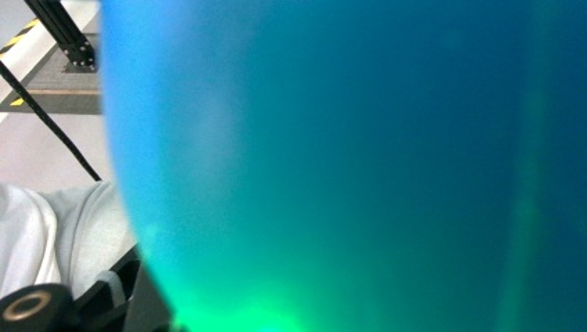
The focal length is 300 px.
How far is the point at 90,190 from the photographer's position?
423mm

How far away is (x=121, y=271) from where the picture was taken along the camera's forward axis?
76 millimetres

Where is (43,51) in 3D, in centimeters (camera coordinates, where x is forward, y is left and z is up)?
(175.5, 146.5, 66.9)

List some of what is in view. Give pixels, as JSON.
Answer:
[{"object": "bottle", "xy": [359, 166]}]

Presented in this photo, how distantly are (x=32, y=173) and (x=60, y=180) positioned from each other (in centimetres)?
14.7

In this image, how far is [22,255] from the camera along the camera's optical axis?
1.035ft

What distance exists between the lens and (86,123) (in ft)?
4.448

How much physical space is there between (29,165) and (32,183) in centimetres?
11.4

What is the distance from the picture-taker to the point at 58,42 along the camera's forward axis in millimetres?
1521

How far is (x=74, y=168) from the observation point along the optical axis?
1258 mm

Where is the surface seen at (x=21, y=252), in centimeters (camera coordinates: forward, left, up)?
(31.6, 28.7, -9.2)

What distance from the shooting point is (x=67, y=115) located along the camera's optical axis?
4.578 feet

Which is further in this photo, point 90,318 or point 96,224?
point 96,224

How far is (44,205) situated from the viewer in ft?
1.179

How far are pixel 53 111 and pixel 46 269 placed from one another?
1458 mm

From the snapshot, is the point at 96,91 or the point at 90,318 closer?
the point at 90,318

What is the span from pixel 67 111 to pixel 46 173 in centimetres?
33.9

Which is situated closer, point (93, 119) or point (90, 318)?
point (90, 318)
